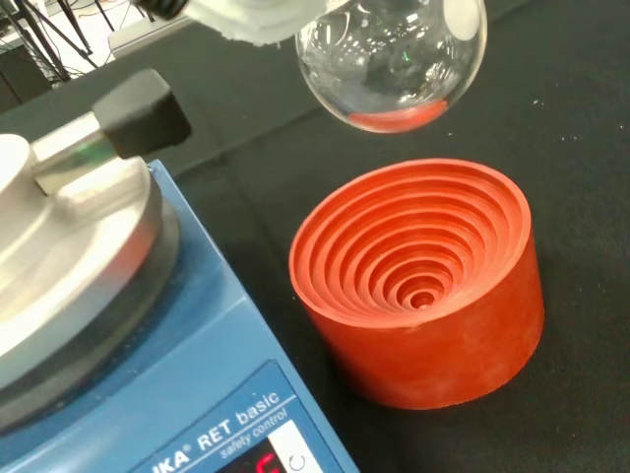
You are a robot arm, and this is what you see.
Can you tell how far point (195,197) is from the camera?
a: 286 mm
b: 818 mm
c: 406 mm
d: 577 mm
c

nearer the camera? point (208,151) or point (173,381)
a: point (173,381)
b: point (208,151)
a

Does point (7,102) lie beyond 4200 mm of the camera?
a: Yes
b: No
b

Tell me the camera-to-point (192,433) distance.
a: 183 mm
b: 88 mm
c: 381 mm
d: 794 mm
a

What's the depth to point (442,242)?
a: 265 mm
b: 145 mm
a

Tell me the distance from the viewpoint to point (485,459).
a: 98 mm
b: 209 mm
b

